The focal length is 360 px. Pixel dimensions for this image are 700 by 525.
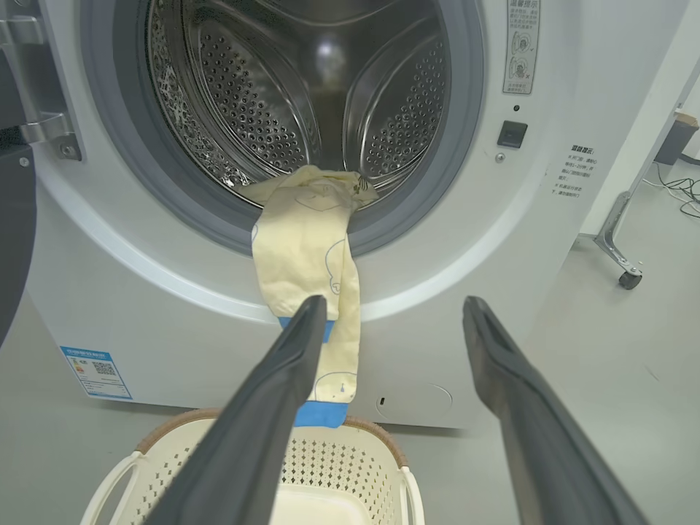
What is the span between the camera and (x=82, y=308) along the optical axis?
0.43 metres

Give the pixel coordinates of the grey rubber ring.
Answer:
(133, 134)

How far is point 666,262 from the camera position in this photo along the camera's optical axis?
110.9cm

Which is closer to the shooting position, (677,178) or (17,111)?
(17,111)

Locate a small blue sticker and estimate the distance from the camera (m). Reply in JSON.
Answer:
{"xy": [95, 372], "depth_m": 0.511}

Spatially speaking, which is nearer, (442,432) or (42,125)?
(42,125)

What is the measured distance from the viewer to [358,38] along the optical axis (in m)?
0.53

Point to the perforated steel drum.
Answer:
(255, 110)

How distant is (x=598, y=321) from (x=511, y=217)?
0.72 metres

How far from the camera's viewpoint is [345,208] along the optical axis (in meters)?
0.41

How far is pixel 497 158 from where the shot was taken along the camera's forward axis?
316 millimetres

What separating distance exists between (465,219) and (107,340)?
45.5cm

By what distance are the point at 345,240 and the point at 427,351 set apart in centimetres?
18.5

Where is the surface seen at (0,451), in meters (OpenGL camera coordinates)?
(-0.479, -0.259, -0.509)

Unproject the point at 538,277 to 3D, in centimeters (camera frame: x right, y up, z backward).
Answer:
(20.4, -1.7, -36.8)

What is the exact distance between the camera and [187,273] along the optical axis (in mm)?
419

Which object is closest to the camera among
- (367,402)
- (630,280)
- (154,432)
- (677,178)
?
(154,432)

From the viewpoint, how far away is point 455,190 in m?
0.34

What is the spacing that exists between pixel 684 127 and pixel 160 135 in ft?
10.92

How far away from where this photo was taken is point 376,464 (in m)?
0.42
